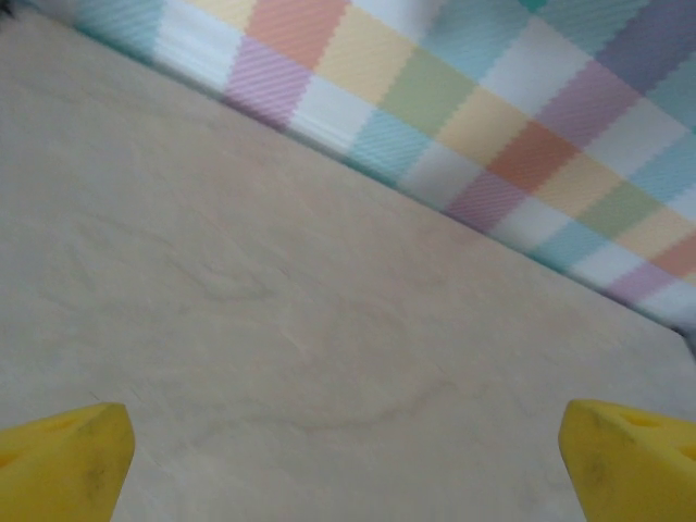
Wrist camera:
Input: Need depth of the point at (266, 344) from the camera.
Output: Somewhere near 36.1cm.
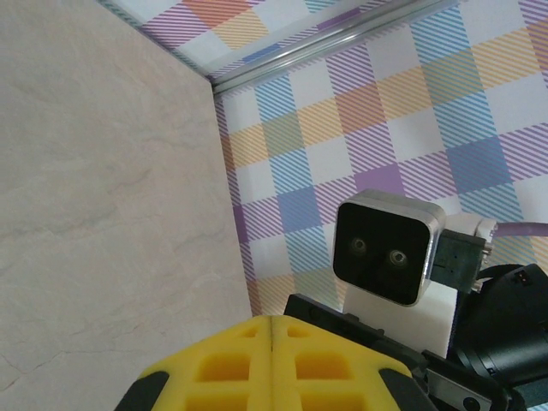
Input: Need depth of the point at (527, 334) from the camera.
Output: Somewhere near 17.8cm.
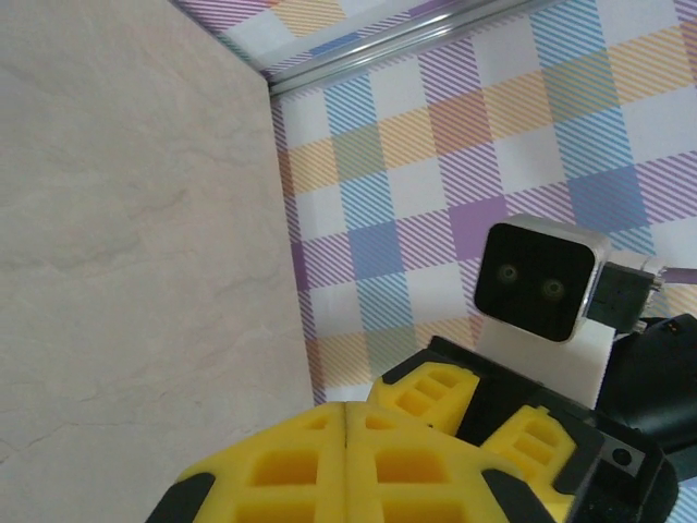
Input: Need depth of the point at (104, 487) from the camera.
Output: Somewhere near 33.0cm.
